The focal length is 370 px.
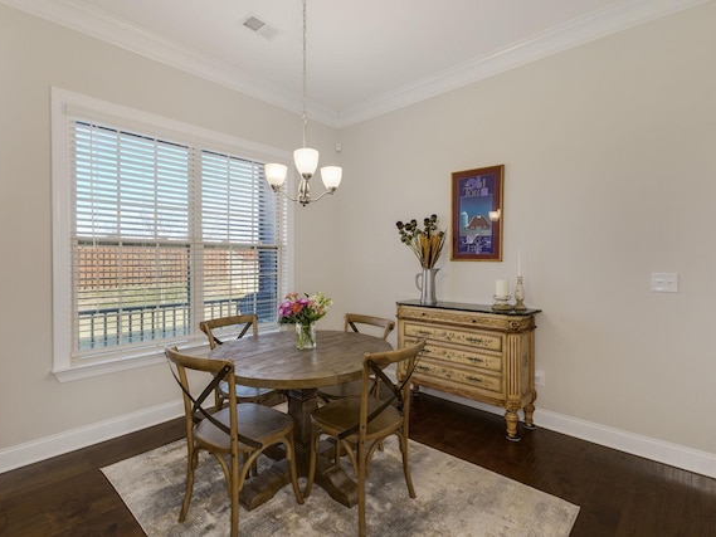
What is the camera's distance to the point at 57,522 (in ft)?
6.05

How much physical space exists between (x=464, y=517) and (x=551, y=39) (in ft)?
11.2

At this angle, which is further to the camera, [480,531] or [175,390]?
[175,390]

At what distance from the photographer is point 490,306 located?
10.8ft

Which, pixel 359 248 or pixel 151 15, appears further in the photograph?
pixel 359 248

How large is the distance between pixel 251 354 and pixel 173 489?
0.90 m

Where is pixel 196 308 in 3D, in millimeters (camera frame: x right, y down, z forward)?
(-1446, 359, 3250)

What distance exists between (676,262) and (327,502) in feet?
8.87

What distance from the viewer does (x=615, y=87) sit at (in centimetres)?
276

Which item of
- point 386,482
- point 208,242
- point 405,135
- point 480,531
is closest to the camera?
point 480,531

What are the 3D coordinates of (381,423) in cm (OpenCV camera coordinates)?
(13, 84, 201)

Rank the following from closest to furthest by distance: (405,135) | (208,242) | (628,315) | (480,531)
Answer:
(480,531)
(628,315)
(208,242)
(405,135)

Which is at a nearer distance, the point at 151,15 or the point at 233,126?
the point at 151,15

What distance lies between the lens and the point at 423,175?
3.82 metres

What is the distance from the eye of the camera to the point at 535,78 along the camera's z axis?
3.11m

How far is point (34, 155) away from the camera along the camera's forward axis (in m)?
2.37

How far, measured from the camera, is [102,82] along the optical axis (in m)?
2.65

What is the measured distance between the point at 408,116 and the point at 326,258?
5.96 feet

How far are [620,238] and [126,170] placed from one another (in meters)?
3.73

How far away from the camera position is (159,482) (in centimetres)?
220

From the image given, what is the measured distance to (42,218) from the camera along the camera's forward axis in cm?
240

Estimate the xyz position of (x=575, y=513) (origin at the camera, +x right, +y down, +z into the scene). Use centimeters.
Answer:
(117, 132, 204)

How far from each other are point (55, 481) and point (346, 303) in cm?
303
